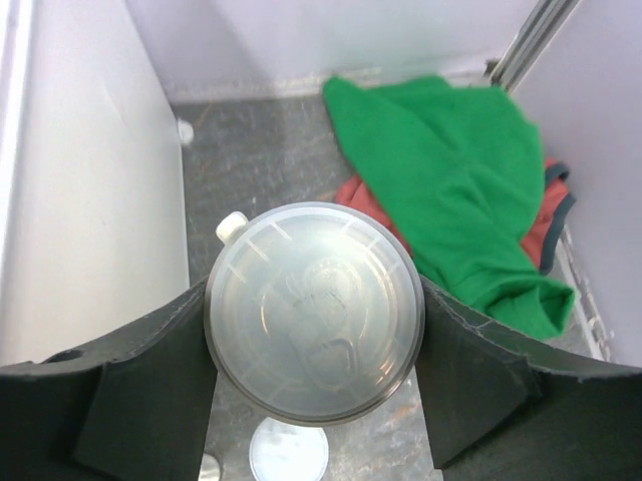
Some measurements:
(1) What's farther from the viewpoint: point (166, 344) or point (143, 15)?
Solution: Point (143, 15)
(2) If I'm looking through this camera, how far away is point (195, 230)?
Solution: 47.3 cm
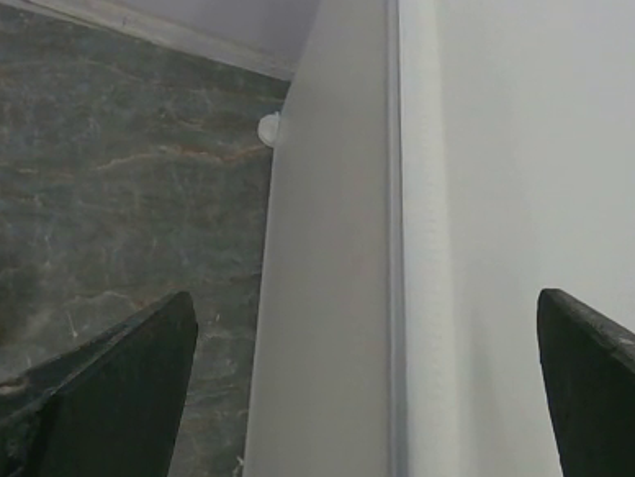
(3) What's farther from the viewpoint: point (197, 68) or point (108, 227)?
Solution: Point (197, 68)
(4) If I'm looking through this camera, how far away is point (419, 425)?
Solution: 19.1 cm
